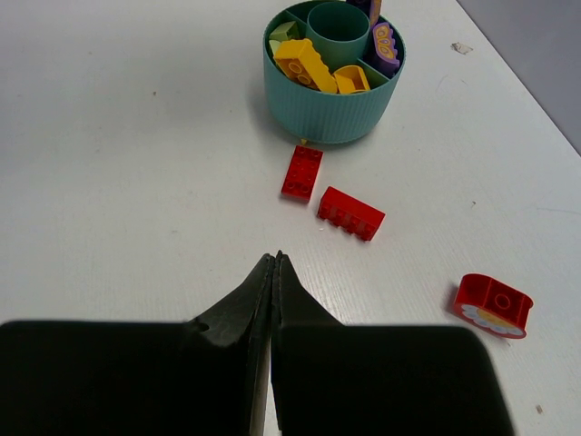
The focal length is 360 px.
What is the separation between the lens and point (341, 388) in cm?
3.1

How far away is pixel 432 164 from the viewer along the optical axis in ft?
1.384

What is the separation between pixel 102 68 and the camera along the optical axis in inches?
18.43

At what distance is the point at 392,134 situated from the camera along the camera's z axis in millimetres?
440

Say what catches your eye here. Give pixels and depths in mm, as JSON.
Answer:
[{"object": "cup", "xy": [327, 100], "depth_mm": 345}]

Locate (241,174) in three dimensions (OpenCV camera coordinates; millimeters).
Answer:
(-55, -55, 403)

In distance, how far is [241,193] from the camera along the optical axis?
0.392 metres

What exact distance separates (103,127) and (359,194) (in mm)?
314

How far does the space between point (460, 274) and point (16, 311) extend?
1.408 feet

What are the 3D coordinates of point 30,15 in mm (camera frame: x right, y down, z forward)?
(-376, -300, 509)

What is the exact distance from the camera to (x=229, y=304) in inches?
3.65

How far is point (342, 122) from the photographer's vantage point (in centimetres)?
37.4

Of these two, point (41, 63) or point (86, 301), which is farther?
point (41, 63)

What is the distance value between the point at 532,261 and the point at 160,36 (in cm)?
55.2

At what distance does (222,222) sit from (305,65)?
174mm

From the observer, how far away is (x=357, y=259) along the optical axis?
0.364 m

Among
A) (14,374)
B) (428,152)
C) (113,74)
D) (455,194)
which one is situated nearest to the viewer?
(14,374)

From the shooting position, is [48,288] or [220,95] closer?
[48,288]
